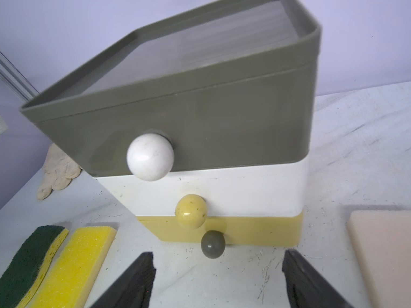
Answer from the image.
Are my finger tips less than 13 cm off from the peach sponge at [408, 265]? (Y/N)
N.

